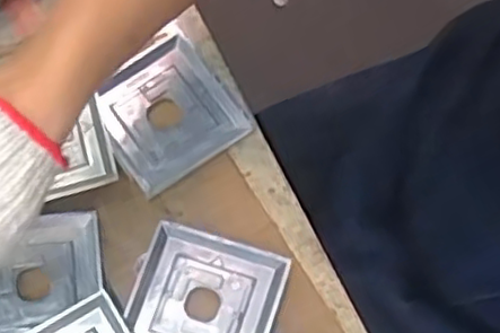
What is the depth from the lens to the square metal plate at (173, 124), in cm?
49.8
